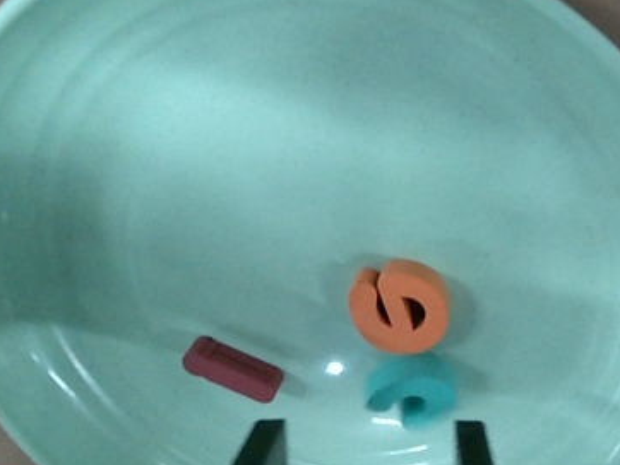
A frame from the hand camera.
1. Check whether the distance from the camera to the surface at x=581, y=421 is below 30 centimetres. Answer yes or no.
Yes.
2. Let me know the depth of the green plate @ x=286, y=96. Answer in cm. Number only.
16.1
